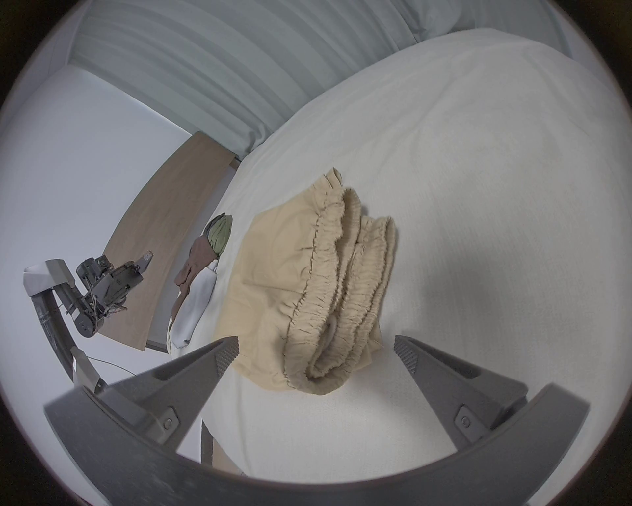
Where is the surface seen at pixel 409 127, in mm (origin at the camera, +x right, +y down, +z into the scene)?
(132, -176, 185)

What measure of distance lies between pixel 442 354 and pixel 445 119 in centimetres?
25.9

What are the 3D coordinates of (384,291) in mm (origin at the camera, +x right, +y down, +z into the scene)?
(56, 31, 132)

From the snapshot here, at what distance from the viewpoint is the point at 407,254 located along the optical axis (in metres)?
0.130

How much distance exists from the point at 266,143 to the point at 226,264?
0.924 meters

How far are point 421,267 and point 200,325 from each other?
0.493 meters

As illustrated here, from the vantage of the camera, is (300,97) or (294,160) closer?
(294,160)

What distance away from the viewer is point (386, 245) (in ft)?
0.442

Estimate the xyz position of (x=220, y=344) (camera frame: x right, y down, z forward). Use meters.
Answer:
(-0.049, 0.047, 0.075)

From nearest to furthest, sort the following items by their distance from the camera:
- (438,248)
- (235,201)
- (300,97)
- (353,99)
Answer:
1. (438,248)
2. (353,99)
3. (235,201)
4. (300,97)

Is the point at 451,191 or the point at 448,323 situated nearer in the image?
the point at 448,323

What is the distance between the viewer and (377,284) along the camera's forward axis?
0.125 m

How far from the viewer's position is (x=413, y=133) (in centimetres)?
17.5

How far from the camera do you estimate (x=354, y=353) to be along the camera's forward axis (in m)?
0.111

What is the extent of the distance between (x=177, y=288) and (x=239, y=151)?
3.576 feet

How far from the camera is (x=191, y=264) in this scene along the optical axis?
516 millimetres

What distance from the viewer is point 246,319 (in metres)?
0.192

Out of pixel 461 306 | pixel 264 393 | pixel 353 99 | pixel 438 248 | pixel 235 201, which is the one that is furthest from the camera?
pixel 235 201

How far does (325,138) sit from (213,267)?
1.527ft

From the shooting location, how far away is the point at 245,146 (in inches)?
45.14

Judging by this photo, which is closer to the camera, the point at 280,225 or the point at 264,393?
the point at 264,393

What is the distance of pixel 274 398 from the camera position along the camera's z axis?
150 millimetres

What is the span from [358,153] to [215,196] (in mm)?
1190
